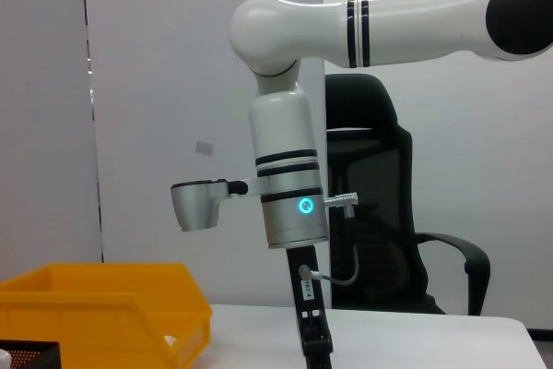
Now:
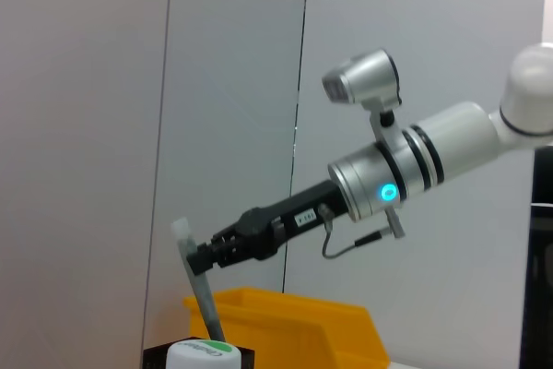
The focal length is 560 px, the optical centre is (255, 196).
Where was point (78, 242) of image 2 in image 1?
out of view
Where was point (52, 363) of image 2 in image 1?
out of view
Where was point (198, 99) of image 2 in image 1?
out of view
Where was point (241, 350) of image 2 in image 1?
[42, 346]
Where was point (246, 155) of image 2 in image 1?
[32, 118]
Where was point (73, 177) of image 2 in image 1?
out of view
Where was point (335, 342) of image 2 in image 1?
[157, 304]
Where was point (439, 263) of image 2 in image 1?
[250, 203]
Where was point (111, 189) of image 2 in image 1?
out of view
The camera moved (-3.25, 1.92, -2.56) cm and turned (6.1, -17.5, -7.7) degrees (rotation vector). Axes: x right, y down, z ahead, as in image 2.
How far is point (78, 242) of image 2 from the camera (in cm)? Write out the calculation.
In image 1: out of view, so can't triangulate
Estimated depth ~ 59.5 cm
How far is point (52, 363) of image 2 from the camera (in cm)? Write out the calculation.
In image 1: out of view, so can't triangulate
Estimated depth ~ 57.8 cm
